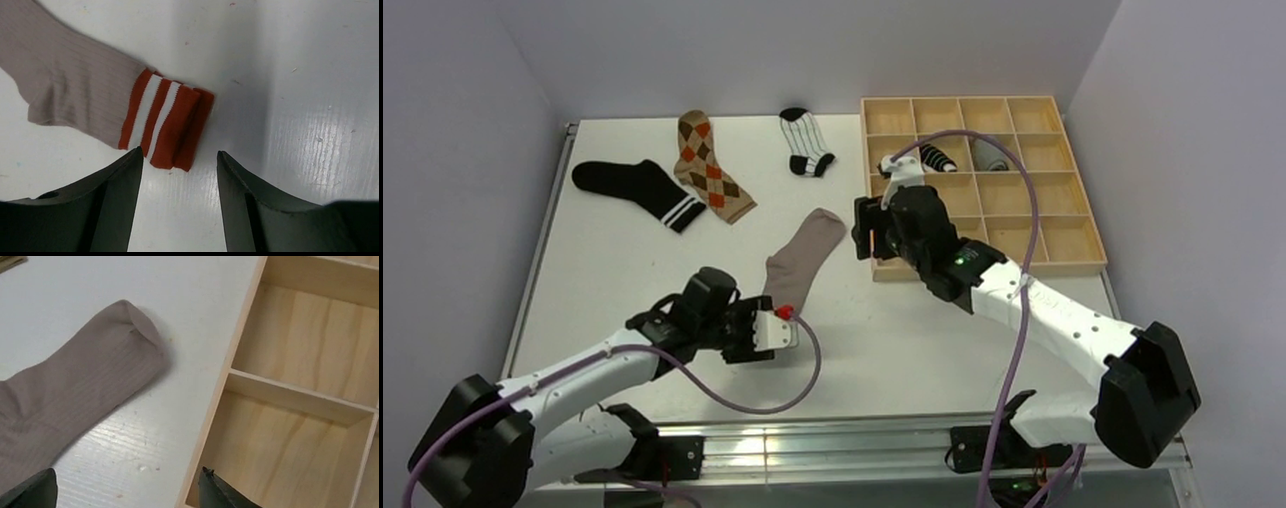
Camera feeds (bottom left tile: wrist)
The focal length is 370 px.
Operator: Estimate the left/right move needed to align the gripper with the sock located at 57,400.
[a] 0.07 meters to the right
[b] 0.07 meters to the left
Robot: b
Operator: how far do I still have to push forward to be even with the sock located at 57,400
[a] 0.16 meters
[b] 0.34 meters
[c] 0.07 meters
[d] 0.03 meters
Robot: a
